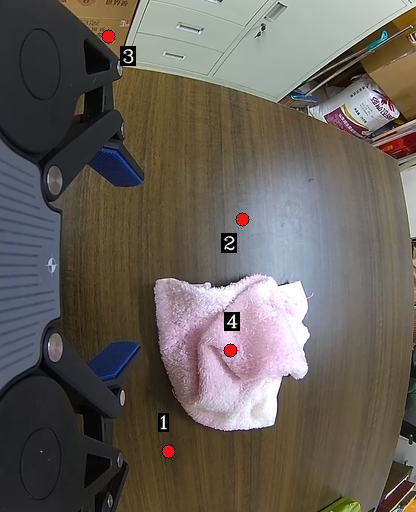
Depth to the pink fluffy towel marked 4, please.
About 28.2 centimeters.

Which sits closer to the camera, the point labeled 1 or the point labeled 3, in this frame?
The point labeled 1.

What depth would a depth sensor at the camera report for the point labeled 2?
About 35.2 centimeters.

